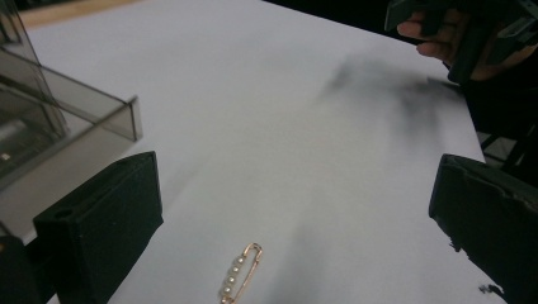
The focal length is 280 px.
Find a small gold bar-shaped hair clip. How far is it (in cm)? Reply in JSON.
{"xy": [253, 248], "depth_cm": 16.4}
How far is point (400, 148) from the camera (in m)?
0.26
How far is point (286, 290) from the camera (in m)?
0.15
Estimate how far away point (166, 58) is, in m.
0.31
